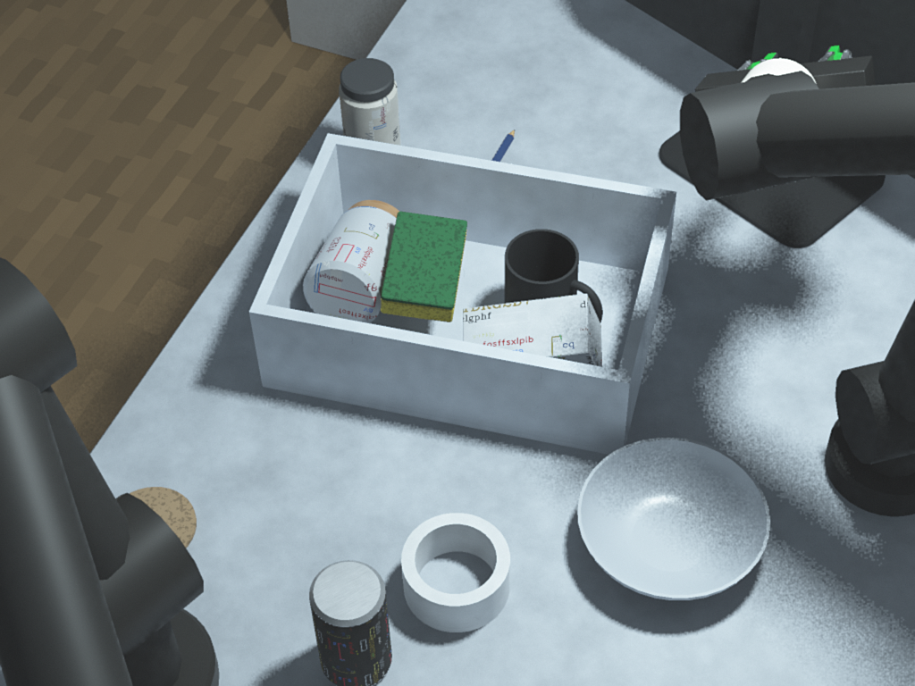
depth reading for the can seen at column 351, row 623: 1.43 m
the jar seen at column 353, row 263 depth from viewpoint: 1.68 m
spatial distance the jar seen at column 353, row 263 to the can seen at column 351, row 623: 0.41 m
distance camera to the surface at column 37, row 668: 1.17 m
